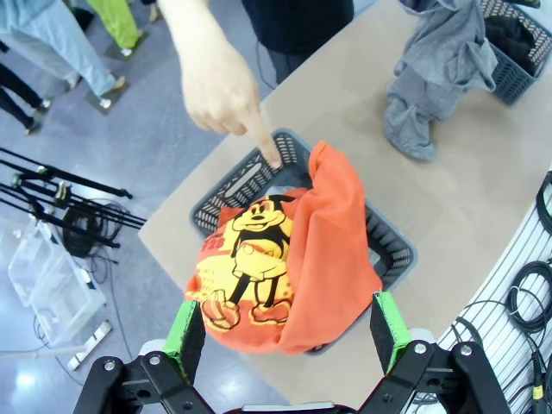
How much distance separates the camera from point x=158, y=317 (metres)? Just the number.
1.52

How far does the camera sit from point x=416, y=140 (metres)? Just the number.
0.54

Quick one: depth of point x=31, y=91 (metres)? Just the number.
1.89

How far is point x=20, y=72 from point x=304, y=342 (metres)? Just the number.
3.86

